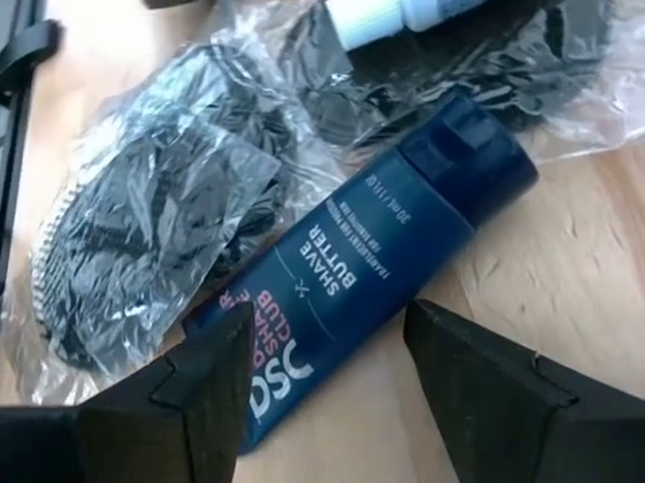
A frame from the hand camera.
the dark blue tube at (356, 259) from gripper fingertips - 2 cm
